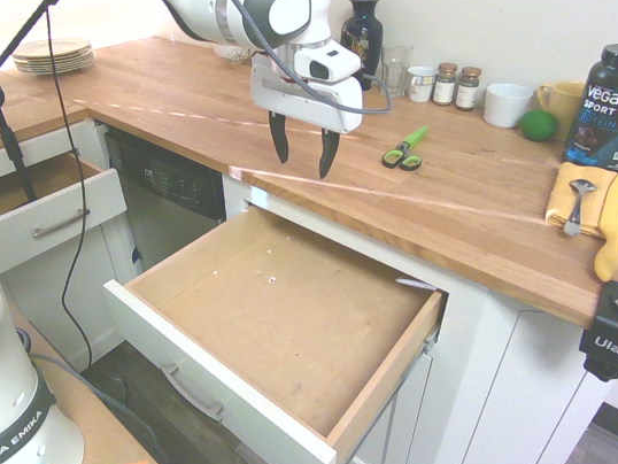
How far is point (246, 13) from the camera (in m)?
0.509
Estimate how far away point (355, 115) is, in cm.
63.6
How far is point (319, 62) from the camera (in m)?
0.599
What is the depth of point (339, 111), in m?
0.632
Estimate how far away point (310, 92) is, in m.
0.655
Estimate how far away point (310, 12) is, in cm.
56.0
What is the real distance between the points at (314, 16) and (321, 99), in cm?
11.3
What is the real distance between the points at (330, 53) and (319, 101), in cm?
6.9
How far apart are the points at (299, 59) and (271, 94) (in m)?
0.109
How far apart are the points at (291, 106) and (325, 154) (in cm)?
9.2
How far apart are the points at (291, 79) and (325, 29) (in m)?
0.084
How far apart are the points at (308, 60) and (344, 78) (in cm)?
5.4
